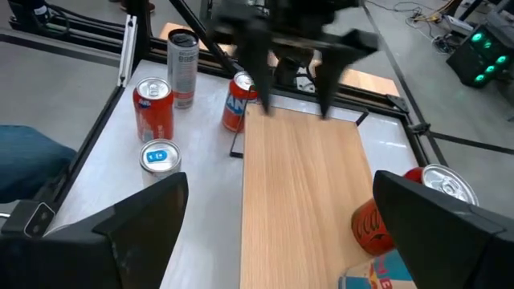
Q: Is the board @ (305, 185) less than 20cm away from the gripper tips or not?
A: nope
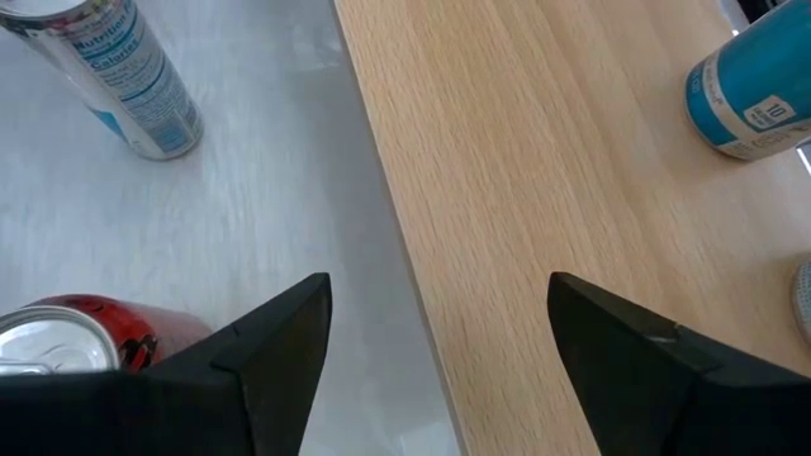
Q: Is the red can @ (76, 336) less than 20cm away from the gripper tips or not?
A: yep
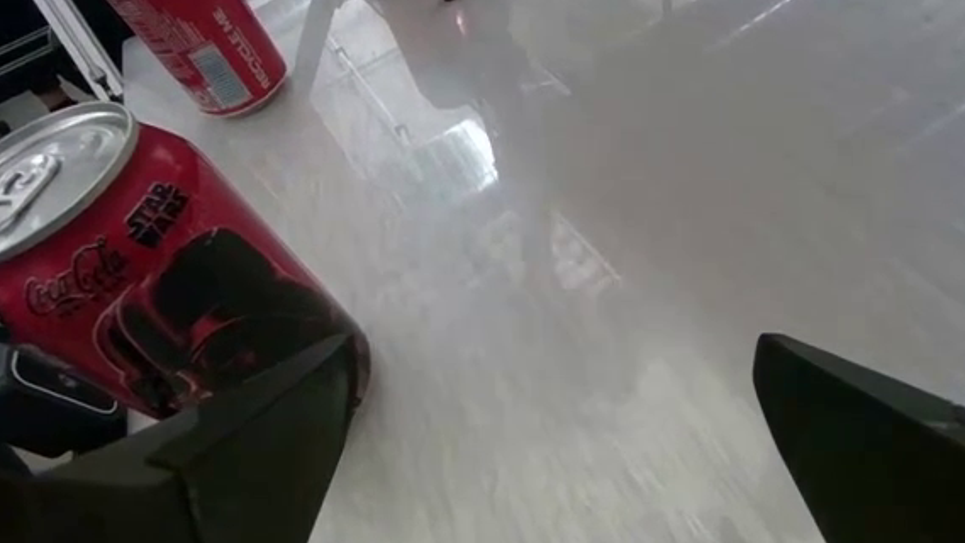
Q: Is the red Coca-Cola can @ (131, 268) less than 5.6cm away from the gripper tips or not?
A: nope
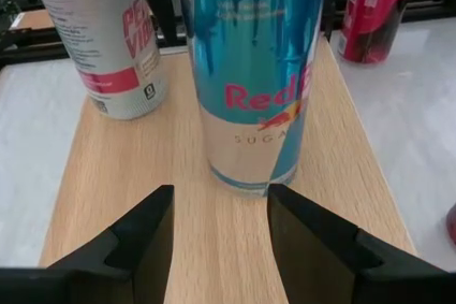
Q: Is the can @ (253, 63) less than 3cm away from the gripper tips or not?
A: nope
